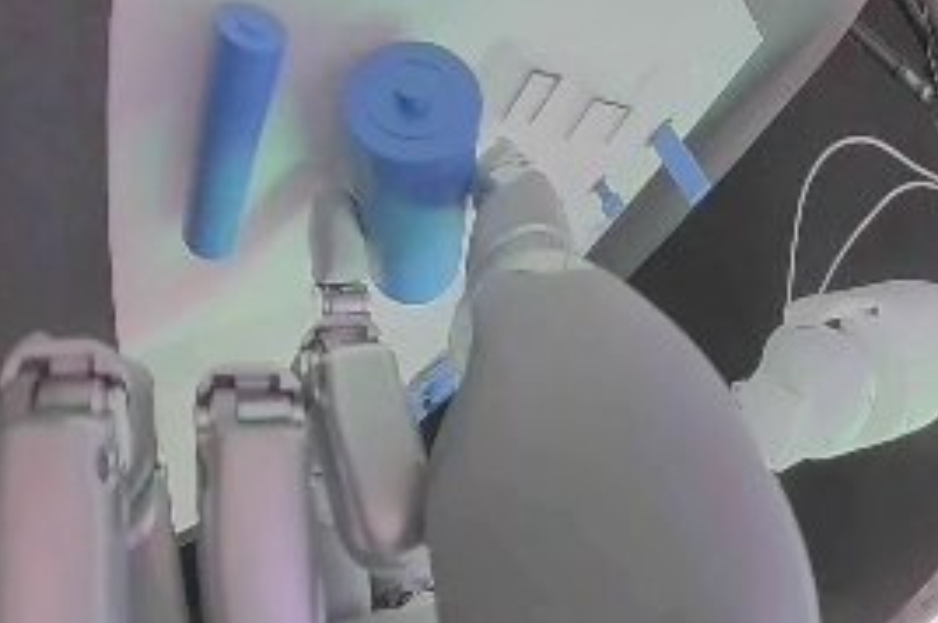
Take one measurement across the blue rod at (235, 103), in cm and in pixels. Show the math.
Physical size ≈ 4.8 cm
Edges: (205, 258), (255, 8)
Apparent size = √((255 - 205)² + (258 - 8)²) = 255 px
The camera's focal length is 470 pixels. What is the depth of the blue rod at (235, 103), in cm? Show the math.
Depth = focal length × physical size / apparent size = 470 × 4.8 / 255 = 8.8 cm
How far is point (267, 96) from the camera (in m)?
0.085
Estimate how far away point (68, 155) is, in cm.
8.0
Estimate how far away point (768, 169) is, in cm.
61.9
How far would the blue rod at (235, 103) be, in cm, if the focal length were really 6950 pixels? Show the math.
Depth = focal length × physical size / apparent size = 6950 × 4.8 / 255 = 130.8 cm
